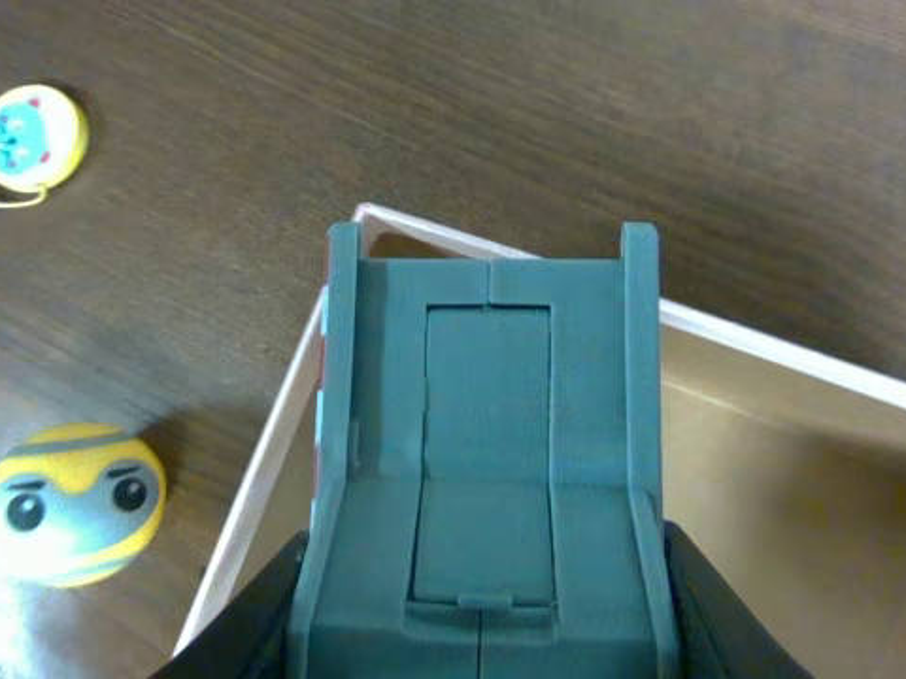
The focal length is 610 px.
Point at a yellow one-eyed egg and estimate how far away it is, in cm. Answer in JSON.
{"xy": [72, 500], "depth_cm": 20.3}
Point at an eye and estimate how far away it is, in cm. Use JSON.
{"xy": [27, 508], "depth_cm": 19.9}
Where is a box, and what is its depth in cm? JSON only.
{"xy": [861, 493], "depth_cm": 20.8}
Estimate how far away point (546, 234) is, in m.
0.242
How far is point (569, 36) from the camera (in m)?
0.252
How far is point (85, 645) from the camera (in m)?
0.249
